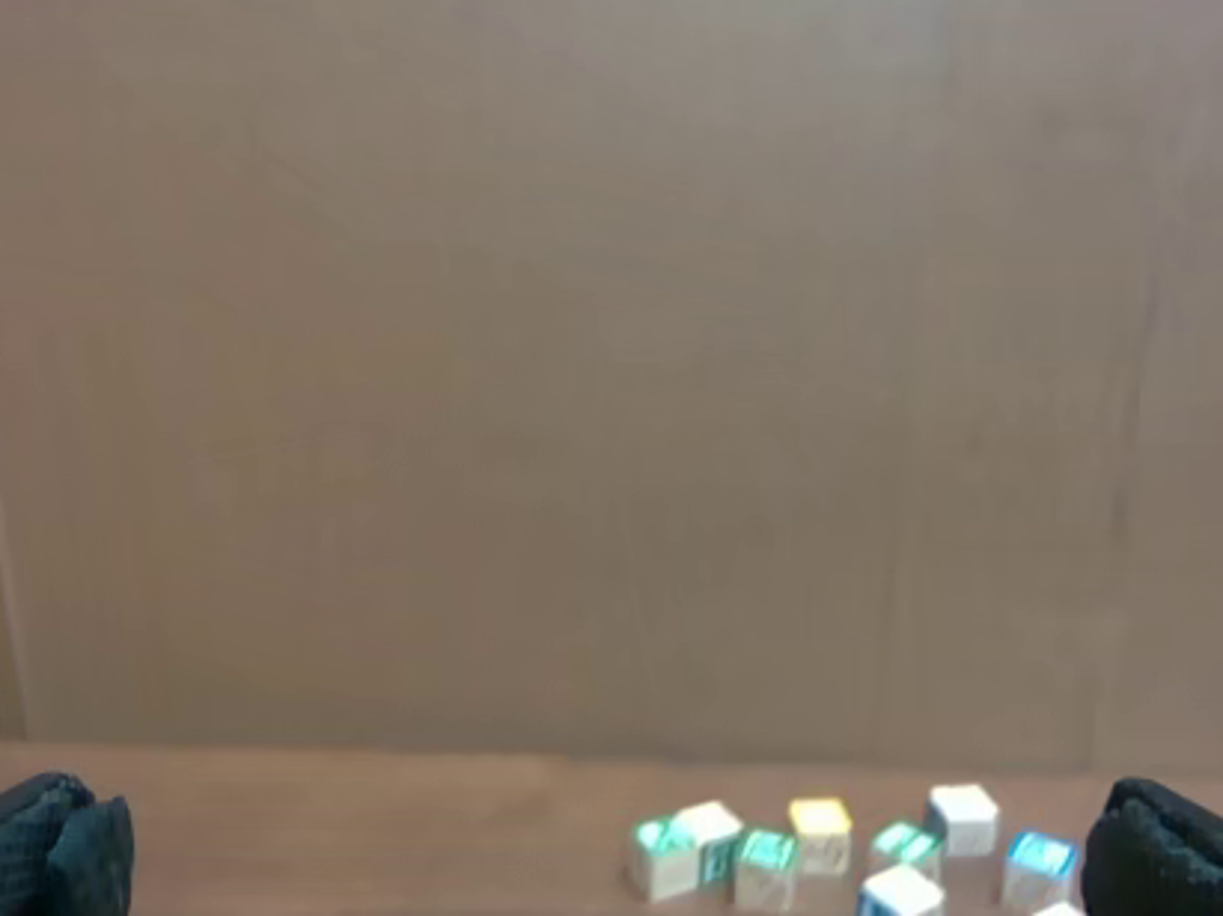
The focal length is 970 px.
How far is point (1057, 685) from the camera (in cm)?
66.1
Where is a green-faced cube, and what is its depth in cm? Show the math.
Pixel: (769, 849)
Edges: (761, 908), (771, 835)
Size in the image = √((771 - 761)² + (908 - 835)²) = 74 px
True size ≈ 3.9 cm
Distance = focal length × true size / size in the image = 970 × 3.9 / 74 = 51.1 cm
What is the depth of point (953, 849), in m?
0.569
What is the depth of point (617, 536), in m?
0.657
